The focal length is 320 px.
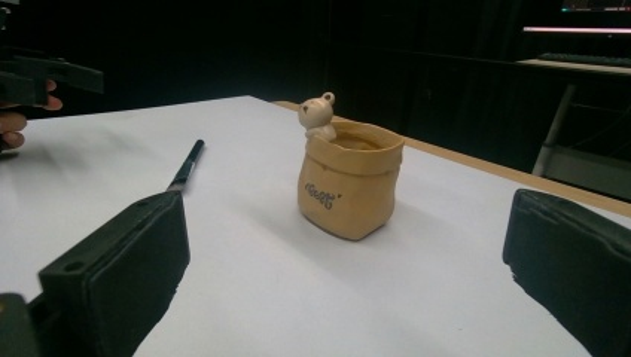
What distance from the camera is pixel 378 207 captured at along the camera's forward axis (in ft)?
0.831

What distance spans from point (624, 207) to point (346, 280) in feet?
1.190

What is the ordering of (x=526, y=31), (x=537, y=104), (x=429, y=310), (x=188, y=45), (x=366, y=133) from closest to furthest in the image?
(x=429, y=310) → (x=366, y=133) → (x=188, y=45) → (x=526, y=31) → (x=537, y=104)

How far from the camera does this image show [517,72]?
98.4cm

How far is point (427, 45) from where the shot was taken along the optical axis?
1.427 metres

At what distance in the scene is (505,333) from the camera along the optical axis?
0.612 feet

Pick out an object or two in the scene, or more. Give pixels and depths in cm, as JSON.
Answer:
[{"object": "brush handle", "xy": [185, 167], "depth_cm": 34.7}, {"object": "pot", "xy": [350, 185], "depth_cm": 23.9}]

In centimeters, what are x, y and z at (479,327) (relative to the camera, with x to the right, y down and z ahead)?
(9.7, 8.8, 18.9)

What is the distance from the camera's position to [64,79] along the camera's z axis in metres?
0.358

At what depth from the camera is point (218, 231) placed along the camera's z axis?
263 millimetres

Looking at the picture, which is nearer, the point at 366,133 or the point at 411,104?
the point at 366,133

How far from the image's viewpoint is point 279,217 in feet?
0.936

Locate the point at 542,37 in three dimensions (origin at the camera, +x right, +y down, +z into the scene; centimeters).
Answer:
(100.1, -61.8, 141.1)

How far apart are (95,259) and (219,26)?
1.243 meters

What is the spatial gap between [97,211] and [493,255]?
1.087 ft

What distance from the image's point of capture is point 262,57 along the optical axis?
1340 mm

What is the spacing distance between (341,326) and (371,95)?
1524 mm

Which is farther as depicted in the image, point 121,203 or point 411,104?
point 411,104
